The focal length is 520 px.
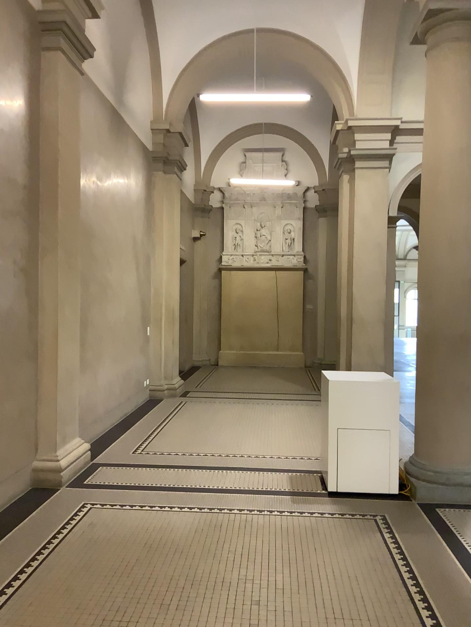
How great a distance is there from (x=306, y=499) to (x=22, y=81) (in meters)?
4.25

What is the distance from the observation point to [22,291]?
4387mm

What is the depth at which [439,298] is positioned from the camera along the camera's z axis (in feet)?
14.8

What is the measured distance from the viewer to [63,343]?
481cm

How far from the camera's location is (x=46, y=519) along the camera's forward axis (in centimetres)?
388

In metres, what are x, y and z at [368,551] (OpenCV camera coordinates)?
(0.88, 1.62, 3.45)

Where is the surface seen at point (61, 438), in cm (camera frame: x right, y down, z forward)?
(-160, 122, 483)

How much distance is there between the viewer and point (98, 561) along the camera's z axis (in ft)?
10.8

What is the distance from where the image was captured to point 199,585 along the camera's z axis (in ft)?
9.91

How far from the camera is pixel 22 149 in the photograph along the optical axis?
173 inches

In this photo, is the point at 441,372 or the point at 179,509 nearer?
the point at 179,509

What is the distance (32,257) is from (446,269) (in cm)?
356

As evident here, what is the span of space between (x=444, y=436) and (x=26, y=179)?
4204 mm

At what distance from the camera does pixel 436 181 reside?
452 cm

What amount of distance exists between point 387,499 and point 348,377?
107 cm

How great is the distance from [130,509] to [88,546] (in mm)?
641

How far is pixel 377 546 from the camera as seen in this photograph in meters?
3.52

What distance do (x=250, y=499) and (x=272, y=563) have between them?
1.05 metres

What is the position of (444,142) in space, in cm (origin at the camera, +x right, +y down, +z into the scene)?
(182, -143, 454)
